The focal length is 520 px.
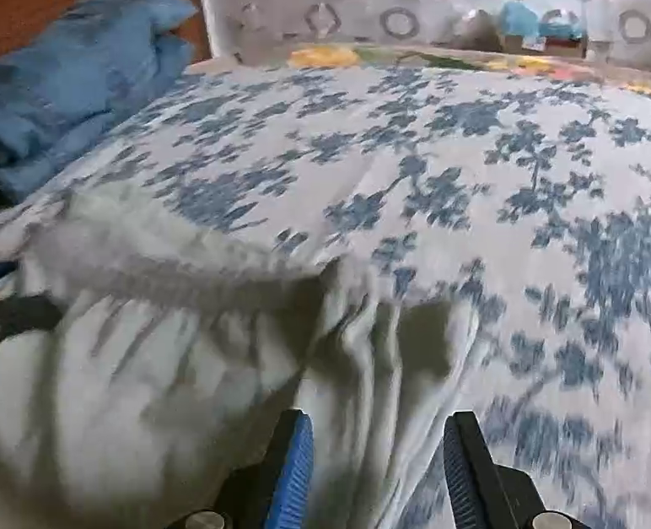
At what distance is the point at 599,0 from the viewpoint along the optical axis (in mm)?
1579

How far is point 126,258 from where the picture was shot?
0.824ft

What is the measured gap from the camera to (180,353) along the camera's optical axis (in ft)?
0.674

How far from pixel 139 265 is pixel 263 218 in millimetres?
79

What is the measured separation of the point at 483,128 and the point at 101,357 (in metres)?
0.282

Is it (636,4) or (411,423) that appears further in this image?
(636,4)

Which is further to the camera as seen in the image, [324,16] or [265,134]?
[324,16]

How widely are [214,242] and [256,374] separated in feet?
0.306

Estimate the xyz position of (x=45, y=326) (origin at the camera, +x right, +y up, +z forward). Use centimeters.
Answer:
(-12.6, -2.5, 21.7)

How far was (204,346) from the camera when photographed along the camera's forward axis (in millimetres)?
207

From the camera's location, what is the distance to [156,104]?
506 mm

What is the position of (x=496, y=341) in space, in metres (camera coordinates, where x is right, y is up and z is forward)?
(0.068, -0.030, 0.204)

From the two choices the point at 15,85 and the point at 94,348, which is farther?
the point at 15,85

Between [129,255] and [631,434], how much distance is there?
0.233 m

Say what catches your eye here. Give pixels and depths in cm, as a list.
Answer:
- pants [180,381]: 19.5 cm

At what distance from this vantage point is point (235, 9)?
2125 millimetres

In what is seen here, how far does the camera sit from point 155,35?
49.4 cm

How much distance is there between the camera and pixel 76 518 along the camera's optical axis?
154 mm
